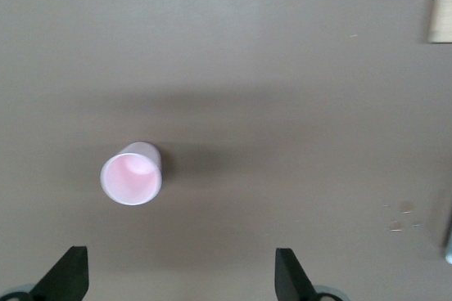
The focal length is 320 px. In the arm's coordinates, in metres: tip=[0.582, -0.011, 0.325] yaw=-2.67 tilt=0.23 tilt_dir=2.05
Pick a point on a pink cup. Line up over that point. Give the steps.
Pink cup: pixel (130, 176)
Spot straight below the gripper: (195, 107)
Error right in the picture ≈ -0.099 m
Error up in the picture ≈ -0.097 m
Picture right, in the arm's axes = (cos(yaw), sin(yaw)) = (cos(-2.67), sin(-2.67)) = (-0.891, -0.454)
Picture up, in the arm's axes = (-sin(yaw), cos(yaw)) = (0.454, -0.891)
Move = error right × picture right + error up × picture up = -0.099 × (-0.891, -0.454) + (-0.097) × (0.454, -0.891) = (0.044, 0.131) m
Target = tip + move = (0.582, -0.011) + (0.044, 0.131) = (0.626, 0.120) m
Distance to move = √(0.044² + 0.131²) = 0.138 m
Lined up before moving (within 0.02 m)? 0.138 ≥ 0.02, so no
